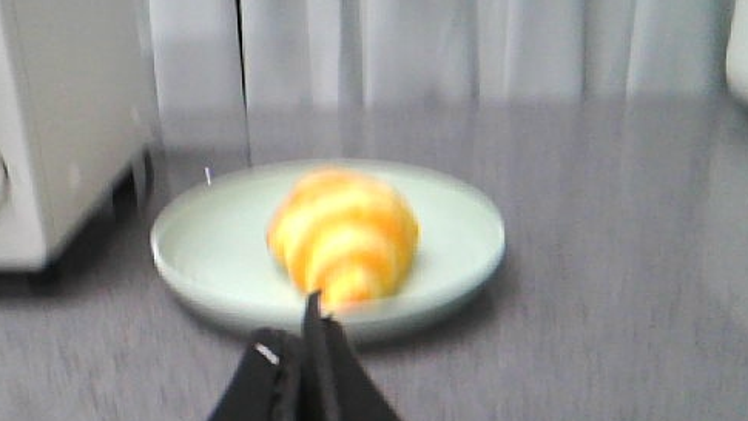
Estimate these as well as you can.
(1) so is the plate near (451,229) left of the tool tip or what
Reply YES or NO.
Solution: NO.
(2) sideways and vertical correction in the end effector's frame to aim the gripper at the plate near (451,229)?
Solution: Right 3.8 in and down 4.7 in.
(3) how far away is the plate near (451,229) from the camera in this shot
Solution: 18.0 in.
